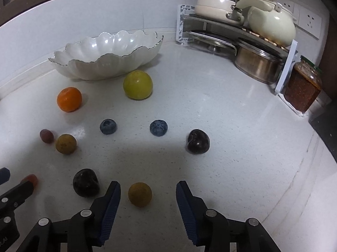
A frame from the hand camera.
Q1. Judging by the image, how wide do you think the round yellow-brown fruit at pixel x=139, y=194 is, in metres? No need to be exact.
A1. 0.02 m.

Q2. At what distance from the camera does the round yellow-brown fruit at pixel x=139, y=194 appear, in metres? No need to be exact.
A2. 0.13 m.

